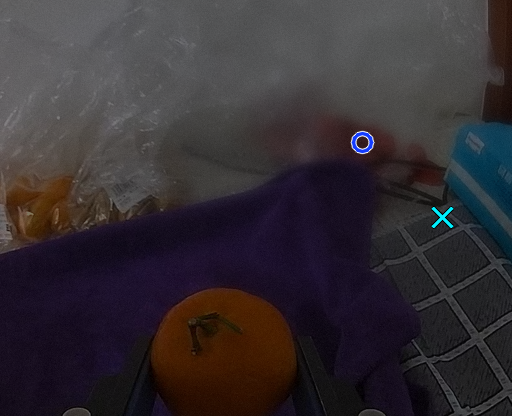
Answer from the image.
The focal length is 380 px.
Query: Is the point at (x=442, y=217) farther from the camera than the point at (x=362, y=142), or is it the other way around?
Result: the point at (x=362, y=142)
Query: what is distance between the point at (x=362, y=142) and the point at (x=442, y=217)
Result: 10.2cm
